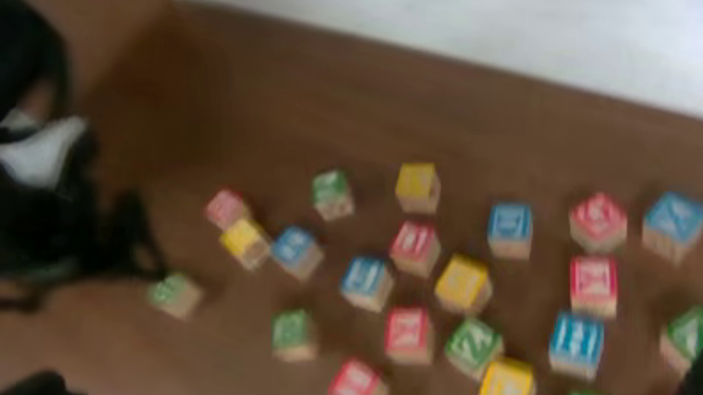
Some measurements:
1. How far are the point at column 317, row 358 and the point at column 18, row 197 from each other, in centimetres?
26.8 centimetres
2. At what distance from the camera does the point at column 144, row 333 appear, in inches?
22.6 inches
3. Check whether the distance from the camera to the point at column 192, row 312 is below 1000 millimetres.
yes
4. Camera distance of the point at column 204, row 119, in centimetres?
74.3 centimetres
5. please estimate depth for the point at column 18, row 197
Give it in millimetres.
326 millimetres
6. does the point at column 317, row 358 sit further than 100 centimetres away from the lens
no
